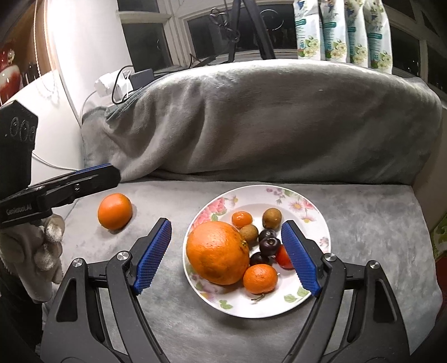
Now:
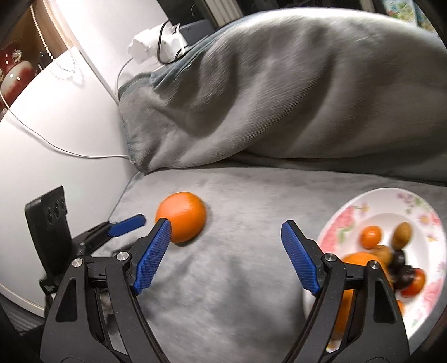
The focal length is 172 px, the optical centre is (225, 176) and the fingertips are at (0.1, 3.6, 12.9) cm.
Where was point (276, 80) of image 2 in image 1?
[173, 118]
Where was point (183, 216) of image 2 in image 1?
[115, 210]
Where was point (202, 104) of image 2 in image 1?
[134, 133]
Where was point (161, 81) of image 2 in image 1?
[111, 116]
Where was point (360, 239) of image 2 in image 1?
[232, 221]
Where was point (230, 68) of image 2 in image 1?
[150, 111]
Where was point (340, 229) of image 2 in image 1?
[212, 213]
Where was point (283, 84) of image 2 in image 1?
[176, 121]
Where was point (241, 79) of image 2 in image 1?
[157, 118]
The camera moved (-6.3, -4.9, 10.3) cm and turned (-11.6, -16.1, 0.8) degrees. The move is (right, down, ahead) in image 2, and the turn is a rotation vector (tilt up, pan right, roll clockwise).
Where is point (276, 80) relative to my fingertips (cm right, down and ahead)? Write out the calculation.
Same point in image 1: (173, 118)
Lens distortion: too large to triangulate
Depth ≈ 14.3 cm
Right of the camera ≈ 5.0 cm
Down from the camera ≈ -9.3 cm
From the fingertips = (right, down, depth) - fingertips = (5.0, -9.3, 14.3) - (0.1, 3.6, 12.9) = (4.9, -12.9, 1.4) cm
Between the fingers? no
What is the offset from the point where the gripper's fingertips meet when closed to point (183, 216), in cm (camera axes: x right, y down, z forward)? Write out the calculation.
Same point in image 1: (115, 210)
Lens distortion: too large to triangulate
Depth ≈ 20.3 cm
Right of the camera ≈ -5.2 cm
Down from the camera ≈ 5.0 cm
From the fingertips = (right, down, depth) - fingertips = (-5.2, 5.0, 20.3) - (0.1, 3.6, 12.9) = (-5.3, 1.4, 7.4) cm
Between the fingers? no
